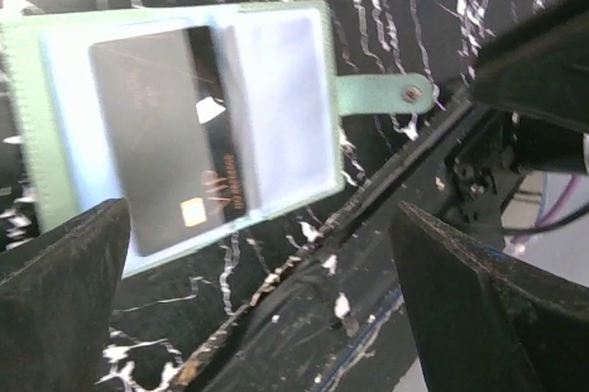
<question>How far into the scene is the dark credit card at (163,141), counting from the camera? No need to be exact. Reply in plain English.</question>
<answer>Estimated at 8 in.</answer>
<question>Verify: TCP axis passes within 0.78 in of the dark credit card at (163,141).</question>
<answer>no</answer>
